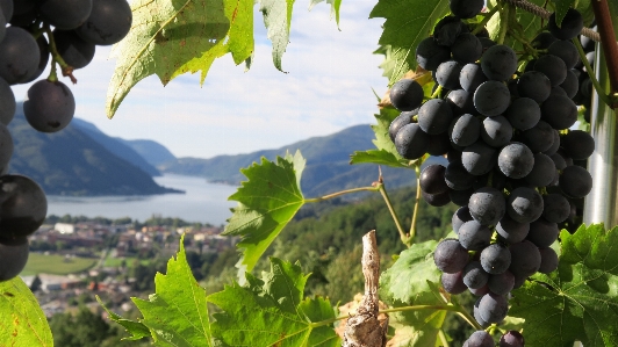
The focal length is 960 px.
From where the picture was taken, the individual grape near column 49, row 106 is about 34.9cm away.
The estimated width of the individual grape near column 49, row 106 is 1.8cm.
